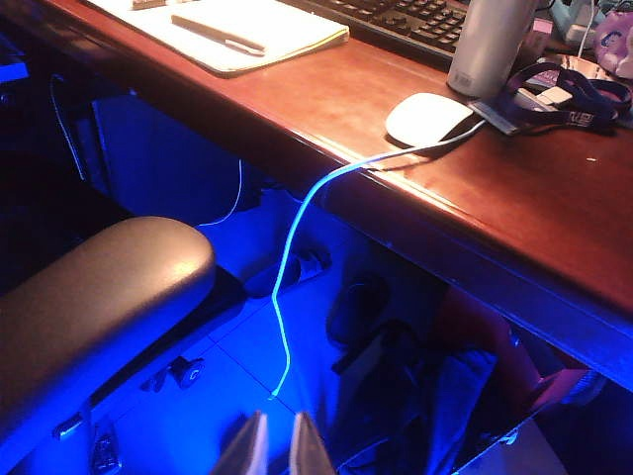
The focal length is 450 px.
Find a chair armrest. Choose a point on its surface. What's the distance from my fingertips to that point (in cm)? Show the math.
Where the fingertips would meet: at (281, 418), depth ~ 9.5 cm
Chair armrest: at (98, 298), depth ~ 30.4 cm
Ahead = object depth - fingertip depth = 30.4 - 9.5 = 20.9 cm
Right of the fingertips ~ -14.4 cm
Down from the fingertips ~ 0.2 cm
Straight-line distance = sqrt(ahead**2 + right**2 + down**2) = sqrt(20.9**2 + (-14.4)**2 + 0.2**2) = 25.4 cm
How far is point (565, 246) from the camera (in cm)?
33.3
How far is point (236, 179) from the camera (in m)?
1.38
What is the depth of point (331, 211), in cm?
42.0
